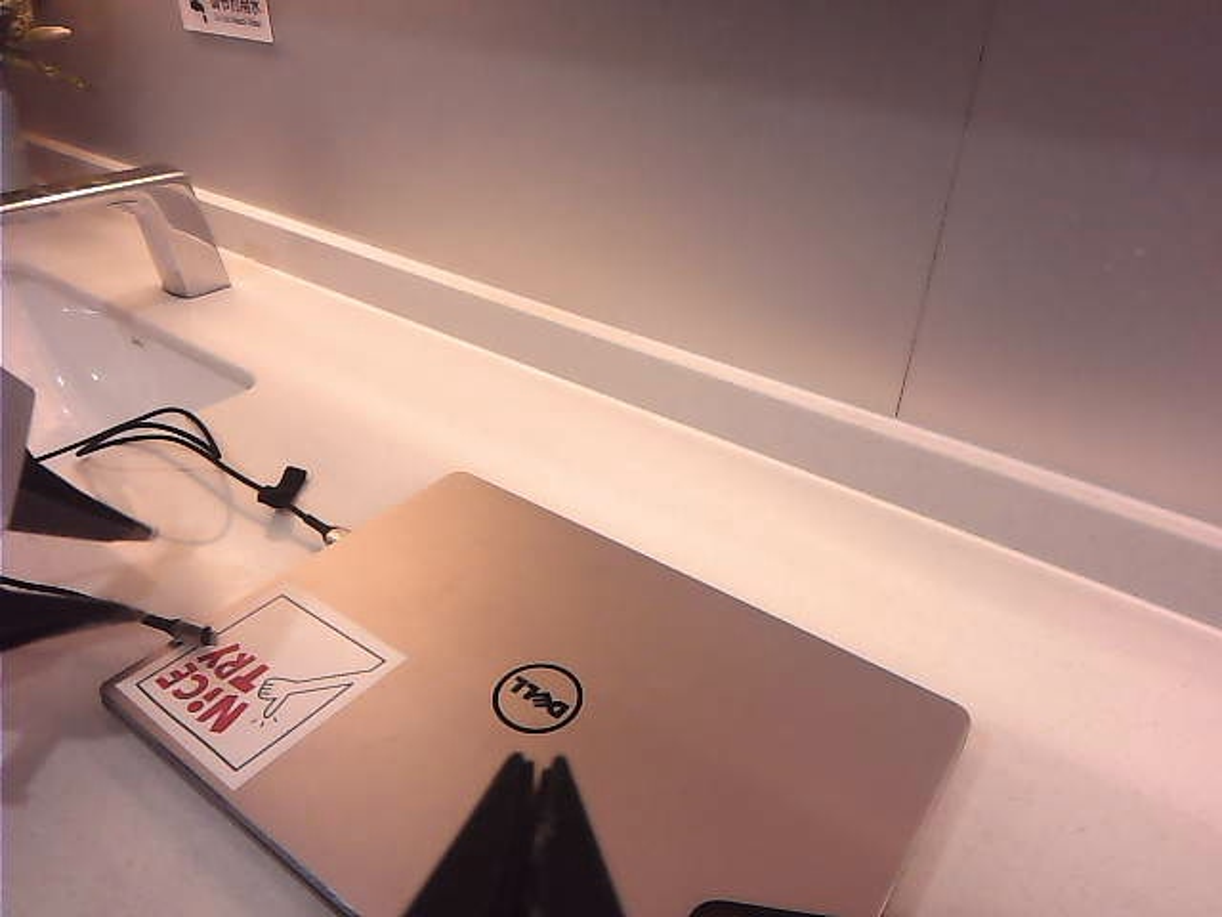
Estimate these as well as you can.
How far away from the viewer does the white sticker at (291, 663) sit (meters)?
I'd estimate 0.402 m.
How far away from the viewer does the round logo sit (meters)?
I'd estimate 0.390 m.
Please work out how wide the round logo is. [meters]
Around 0.039 m across.
How far is it from the white sticker at (291, 663) over to the round logo at (537, 698) (meters)?
Estimated: 0.116 m.
